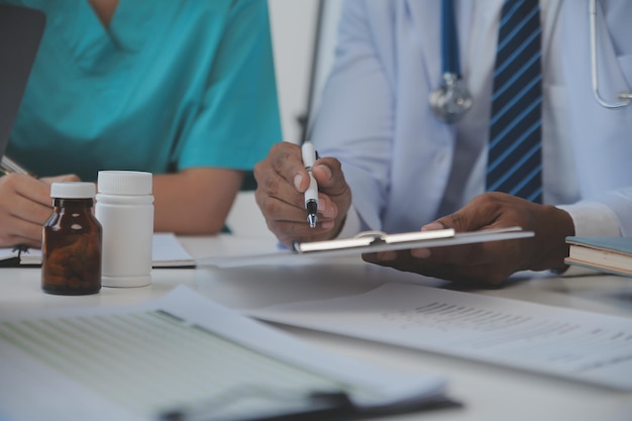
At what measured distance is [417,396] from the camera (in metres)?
0.33

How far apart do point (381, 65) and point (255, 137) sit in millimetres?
260

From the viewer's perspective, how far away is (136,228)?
0.64 metres

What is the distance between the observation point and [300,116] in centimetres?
257

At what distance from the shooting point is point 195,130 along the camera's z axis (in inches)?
51.3

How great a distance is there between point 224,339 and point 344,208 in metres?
0.53

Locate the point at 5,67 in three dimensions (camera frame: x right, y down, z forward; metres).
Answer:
(-0.26, -0.12, 0.60)

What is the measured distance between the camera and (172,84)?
4.32ft

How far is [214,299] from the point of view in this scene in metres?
0.60

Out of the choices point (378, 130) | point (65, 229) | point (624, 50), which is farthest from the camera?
point (378, 130)

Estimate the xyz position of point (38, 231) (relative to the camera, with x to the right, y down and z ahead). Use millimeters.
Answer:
(-313, 24, 812)

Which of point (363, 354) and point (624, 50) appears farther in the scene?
point (624, 50)

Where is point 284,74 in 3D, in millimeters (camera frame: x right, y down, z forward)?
(-116, -497, 2623)

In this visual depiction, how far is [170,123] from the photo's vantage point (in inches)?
53.0

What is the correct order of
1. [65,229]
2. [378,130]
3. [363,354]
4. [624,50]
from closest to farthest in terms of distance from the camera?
[363,354] < [65,229] < [624,50] < [378,130]

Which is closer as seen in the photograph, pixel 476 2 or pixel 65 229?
pixel 65 229

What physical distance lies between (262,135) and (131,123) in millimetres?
238

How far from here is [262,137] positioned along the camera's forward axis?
1316 millimetres

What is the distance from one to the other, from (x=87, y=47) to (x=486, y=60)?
2.25 feet

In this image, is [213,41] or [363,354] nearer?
[363,354]

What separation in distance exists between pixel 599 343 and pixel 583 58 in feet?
2.42

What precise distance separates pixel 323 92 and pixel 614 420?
3.39 ft

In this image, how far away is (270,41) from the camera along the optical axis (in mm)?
1371
